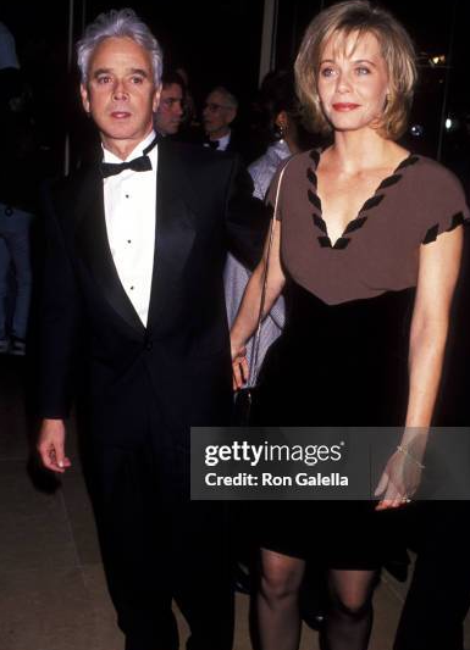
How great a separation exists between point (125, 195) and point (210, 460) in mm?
773

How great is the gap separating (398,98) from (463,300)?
2.08 ft

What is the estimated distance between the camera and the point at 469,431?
237 centimetres

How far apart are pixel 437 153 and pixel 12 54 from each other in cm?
366

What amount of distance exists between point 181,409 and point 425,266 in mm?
794

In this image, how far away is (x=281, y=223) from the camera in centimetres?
214

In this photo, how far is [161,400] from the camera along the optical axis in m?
2.23

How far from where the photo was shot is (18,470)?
4098 mm

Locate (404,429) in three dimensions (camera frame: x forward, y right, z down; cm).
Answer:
(194, 41, 25)

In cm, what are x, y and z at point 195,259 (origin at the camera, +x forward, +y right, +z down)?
(221, -11, -18)

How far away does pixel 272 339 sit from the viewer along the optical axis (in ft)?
9.67

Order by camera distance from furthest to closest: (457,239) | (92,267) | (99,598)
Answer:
(99,598) > (92,267) > (457,239)

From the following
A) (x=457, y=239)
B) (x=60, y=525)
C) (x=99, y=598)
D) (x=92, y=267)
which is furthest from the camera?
(x=60, y=525)

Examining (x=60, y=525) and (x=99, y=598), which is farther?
(x=60, y=525)

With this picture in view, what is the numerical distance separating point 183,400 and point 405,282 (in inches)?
27.9

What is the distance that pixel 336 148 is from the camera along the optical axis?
209 cm

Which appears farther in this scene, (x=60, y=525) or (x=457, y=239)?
(x=60, y=525)

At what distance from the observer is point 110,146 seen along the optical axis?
7.37 ft

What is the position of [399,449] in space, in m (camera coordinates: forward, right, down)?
(1.95, 0.40, 0.30)

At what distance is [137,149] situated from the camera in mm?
2239

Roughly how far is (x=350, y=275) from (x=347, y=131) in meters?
0.37

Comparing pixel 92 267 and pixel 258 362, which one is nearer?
pixel 92 267

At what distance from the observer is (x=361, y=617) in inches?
83.4
